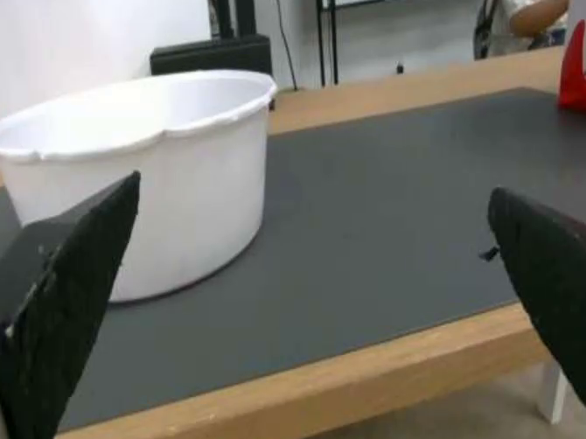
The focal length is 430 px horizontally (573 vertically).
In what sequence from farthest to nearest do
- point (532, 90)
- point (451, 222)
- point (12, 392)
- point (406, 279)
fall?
point (532, 90) → point (451, 222) → point (406, 279) → point (12, 392)

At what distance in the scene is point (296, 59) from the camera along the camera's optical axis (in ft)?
9.75

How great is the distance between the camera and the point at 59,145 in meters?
0.40

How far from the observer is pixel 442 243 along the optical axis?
340 millimetres

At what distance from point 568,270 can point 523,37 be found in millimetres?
2195

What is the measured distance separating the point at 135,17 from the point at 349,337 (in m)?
0.68

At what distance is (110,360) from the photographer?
26.6 cm

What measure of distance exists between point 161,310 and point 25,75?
636 mm

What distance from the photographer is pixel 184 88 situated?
45.1 cm

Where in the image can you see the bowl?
(148,169)

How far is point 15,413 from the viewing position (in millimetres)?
72

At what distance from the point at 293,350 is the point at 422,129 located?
389mm

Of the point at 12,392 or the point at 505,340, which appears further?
the point at 505,340

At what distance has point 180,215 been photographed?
0.29m

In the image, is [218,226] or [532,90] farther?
[532,90]

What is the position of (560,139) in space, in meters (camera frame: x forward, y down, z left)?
(0.492, -0.069, -0.307)

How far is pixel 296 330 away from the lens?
0.27 metres

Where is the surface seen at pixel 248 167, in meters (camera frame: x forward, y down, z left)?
(0.323, -0.030, 0.034)
